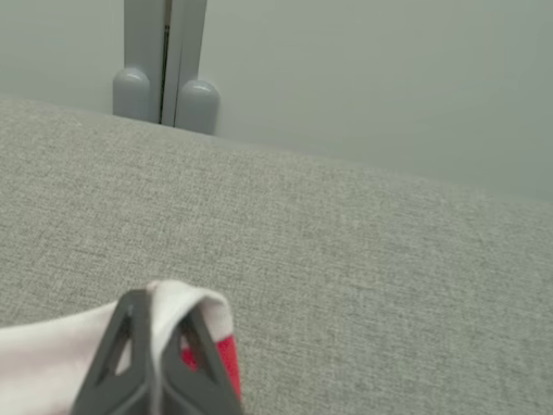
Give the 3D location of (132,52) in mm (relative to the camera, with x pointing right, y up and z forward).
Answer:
(-139, 152, 521)

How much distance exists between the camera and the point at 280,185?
0.23 meters

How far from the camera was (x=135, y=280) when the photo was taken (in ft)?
0.54

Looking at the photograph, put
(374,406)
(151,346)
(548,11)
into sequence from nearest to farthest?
(151,346) → (374,406) → (548,11)

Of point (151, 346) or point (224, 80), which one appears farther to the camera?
point (224, 80)

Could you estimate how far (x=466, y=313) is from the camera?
191mm

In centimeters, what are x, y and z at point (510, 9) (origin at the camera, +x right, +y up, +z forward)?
(17.3, 14.9, 47.6)

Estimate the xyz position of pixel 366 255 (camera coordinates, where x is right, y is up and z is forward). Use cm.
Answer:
(3.1, -1.8, 20.2)

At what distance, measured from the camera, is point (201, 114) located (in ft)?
1.81

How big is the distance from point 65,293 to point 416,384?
105 millimetres

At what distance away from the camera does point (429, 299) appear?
0.19 m

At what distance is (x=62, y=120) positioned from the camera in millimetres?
233

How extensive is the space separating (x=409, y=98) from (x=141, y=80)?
9.72 inches

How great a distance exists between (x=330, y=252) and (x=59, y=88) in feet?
1.47

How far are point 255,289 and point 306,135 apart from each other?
0.40 metres

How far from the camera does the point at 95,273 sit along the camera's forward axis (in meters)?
0.16

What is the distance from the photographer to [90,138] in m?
0.23

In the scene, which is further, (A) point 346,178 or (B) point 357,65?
(B) point 357,65

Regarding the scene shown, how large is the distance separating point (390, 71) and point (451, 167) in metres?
0.12

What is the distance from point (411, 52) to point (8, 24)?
0.38 m

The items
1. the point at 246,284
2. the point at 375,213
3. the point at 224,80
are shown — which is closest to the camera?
the point at 246,284

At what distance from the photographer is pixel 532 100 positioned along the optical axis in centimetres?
52.1
